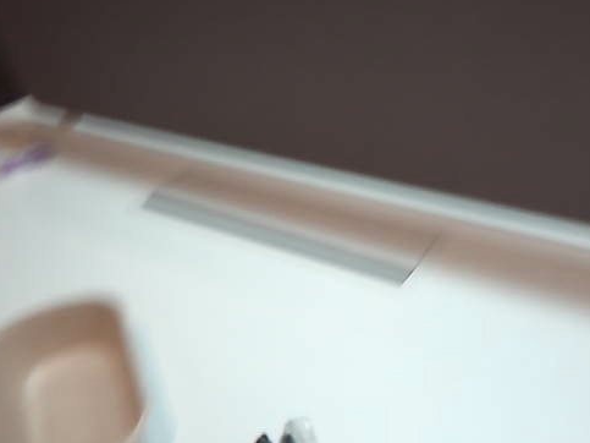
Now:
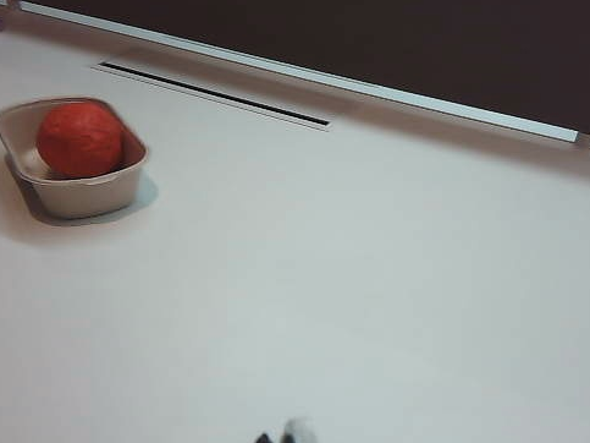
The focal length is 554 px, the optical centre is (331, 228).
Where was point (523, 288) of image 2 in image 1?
out of view
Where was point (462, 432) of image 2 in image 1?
out of view
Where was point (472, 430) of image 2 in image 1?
out of view
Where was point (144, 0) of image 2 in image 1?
[191, 116]
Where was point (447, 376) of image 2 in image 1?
out of view
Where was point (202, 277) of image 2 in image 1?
out of view
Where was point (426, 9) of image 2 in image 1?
[529, 114]
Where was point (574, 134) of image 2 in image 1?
out of view
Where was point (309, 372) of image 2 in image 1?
out of view
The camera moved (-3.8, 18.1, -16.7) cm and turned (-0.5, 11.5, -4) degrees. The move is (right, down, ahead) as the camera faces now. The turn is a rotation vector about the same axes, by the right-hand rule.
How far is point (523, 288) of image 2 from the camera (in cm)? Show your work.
Same point in image 1: out of view, so can't triangulate
Depth: about 48.7 cm
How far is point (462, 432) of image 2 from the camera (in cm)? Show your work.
Same point in image 1: out of view, so can't triangulate
Depth: about 35.7 cm
